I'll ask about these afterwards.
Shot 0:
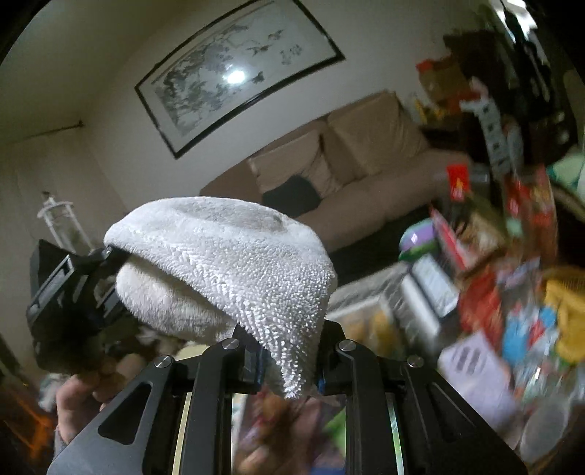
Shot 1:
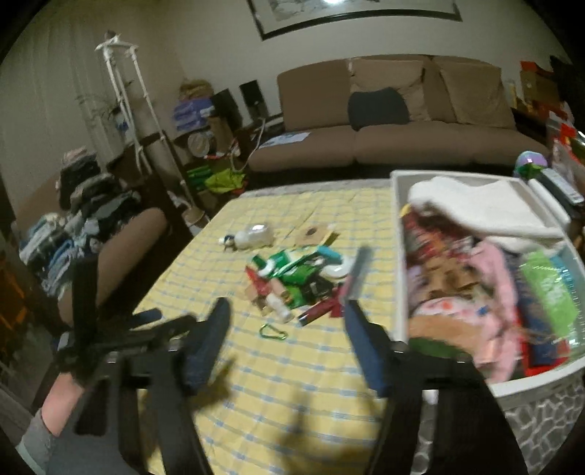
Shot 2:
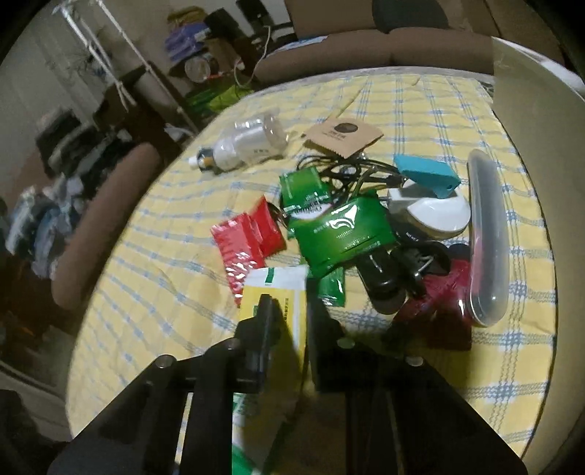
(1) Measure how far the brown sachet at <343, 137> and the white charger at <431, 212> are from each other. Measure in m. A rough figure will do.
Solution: 0.1 m.
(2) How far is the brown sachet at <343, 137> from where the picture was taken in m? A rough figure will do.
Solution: 0.2 m.
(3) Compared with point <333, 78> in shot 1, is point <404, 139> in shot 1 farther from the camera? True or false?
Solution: False.
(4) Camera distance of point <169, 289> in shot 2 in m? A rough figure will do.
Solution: 0.2 m.
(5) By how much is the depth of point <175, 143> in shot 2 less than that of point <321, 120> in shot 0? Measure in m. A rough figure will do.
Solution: 0.7 m.
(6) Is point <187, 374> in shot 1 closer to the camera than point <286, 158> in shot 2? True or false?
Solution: True.
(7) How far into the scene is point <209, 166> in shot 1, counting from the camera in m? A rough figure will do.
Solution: 1.5 m.
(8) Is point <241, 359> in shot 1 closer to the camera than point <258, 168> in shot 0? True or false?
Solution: True.
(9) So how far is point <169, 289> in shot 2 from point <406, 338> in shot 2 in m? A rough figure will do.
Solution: 0.2 m.
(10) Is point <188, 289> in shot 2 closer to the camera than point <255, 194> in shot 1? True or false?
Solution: True.
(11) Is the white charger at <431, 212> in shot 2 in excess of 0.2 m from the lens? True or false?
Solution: False.
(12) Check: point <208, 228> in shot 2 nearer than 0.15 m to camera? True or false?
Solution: False.
